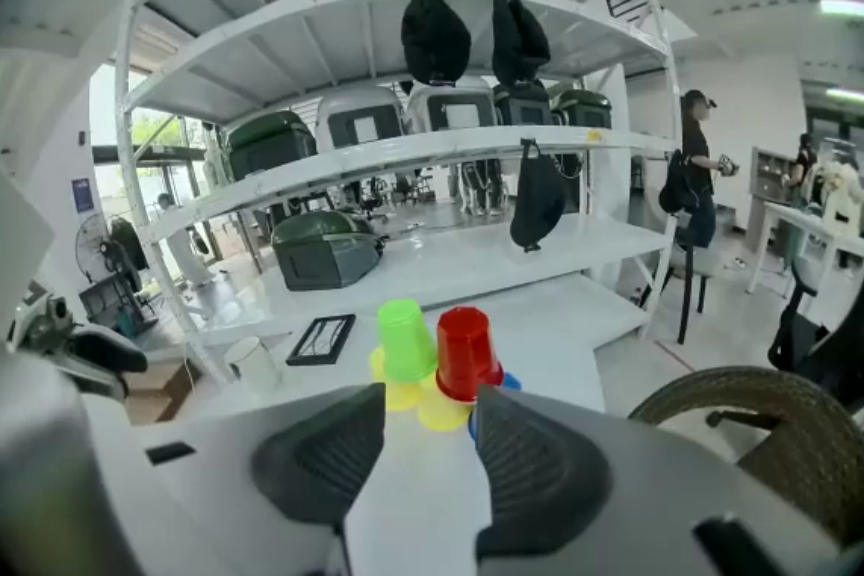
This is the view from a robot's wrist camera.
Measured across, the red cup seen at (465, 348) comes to 5 cm.
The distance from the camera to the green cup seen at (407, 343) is 24 cm.
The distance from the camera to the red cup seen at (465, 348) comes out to 19 cm.
